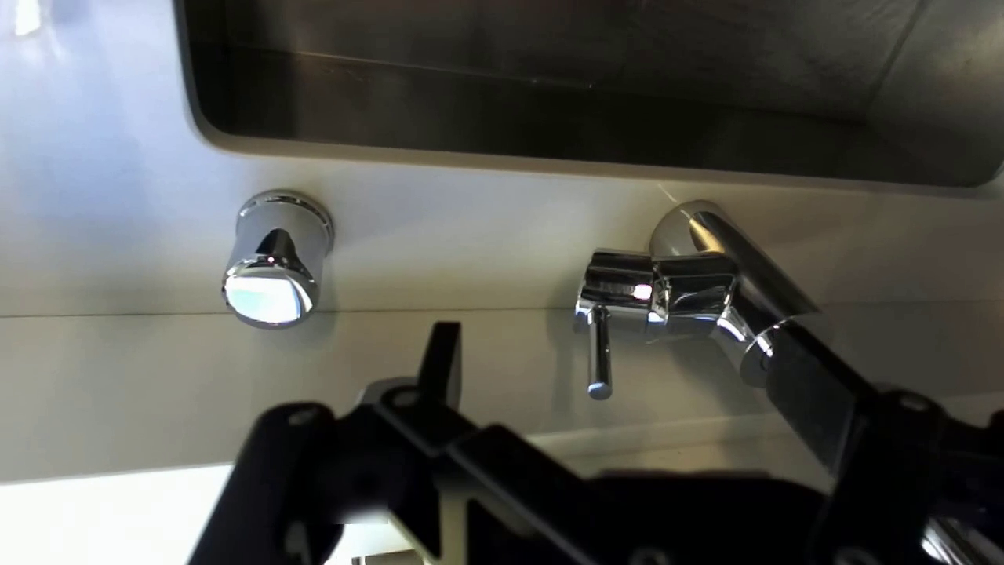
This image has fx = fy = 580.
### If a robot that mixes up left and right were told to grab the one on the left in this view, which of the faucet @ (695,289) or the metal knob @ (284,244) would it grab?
the faucet

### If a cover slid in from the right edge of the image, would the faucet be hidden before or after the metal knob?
before

